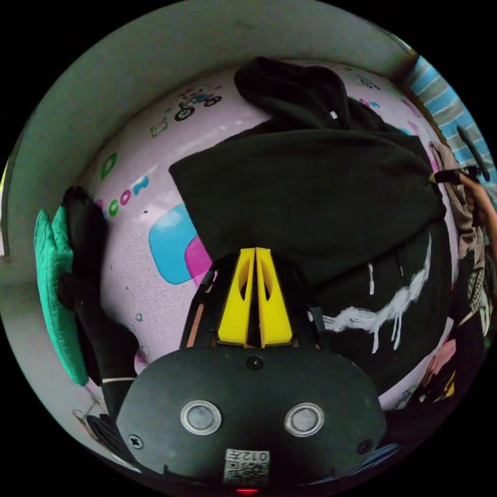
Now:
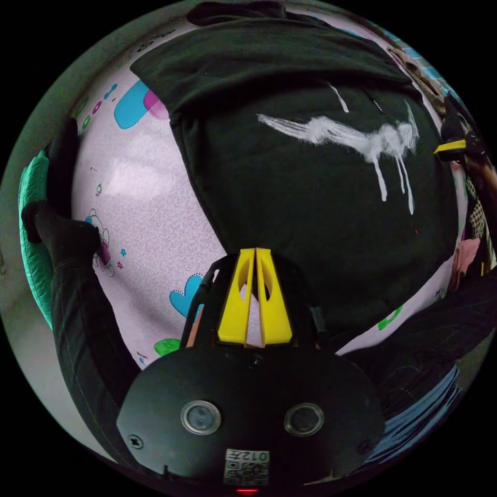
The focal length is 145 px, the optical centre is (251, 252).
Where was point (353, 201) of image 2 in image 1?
[350, 360]
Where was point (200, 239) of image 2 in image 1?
hidden
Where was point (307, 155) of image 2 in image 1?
[328, 340]
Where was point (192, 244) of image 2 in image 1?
hidden
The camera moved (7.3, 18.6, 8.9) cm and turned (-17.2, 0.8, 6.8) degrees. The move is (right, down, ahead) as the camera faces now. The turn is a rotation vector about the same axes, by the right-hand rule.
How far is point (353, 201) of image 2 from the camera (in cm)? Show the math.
Same point in image 1: (350, 360)
Lens distortion: too large to triangulate
Depth by eye ≈ 15.9 cm
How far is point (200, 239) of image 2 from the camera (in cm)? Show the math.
Same point in image 1: hidden, so can't triangulate
Depth by eye ≈ 19.3 cm
